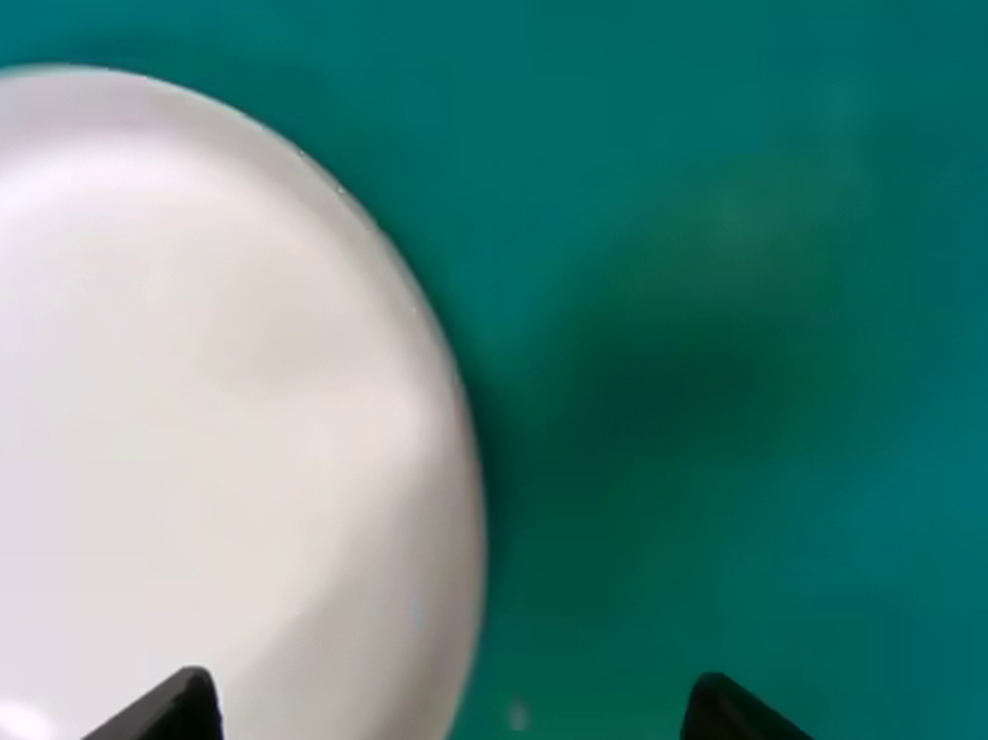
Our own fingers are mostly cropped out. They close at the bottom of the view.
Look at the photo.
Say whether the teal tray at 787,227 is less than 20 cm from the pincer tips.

Yes

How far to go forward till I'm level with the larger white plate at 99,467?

That'd be 0.090 m.

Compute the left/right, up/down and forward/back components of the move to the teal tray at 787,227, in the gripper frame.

It's 0.065 m right, 0.044 m up and 0.081 m forward.

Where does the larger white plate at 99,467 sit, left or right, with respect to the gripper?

The larger white plate at 99,467? left.

